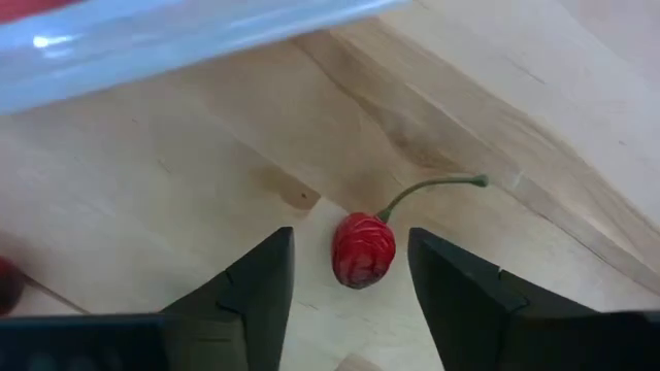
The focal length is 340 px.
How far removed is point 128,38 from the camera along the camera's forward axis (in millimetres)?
100

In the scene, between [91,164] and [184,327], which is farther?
[91,164]

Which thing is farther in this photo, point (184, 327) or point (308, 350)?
point (308, 350)

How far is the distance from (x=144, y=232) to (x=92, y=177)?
0.080ft

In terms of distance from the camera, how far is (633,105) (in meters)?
0.106

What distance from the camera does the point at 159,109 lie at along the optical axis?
0.105 m

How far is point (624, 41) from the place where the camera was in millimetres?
101

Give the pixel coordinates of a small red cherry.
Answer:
(363, 248)

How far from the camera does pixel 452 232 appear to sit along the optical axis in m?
0.115

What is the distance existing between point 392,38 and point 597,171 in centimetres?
8.2

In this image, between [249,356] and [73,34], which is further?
[73,34]

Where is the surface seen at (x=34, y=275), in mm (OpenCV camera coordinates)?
(-105, 32, 118)

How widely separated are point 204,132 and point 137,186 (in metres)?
0.030

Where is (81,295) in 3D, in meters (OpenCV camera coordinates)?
(-0.090, 0.040, 0.120)

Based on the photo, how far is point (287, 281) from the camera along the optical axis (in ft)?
0.296

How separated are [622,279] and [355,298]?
0.319 feet

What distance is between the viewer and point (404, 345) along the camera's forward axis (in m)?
0.126

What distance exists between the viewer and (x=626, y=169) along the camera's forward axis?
0.111m
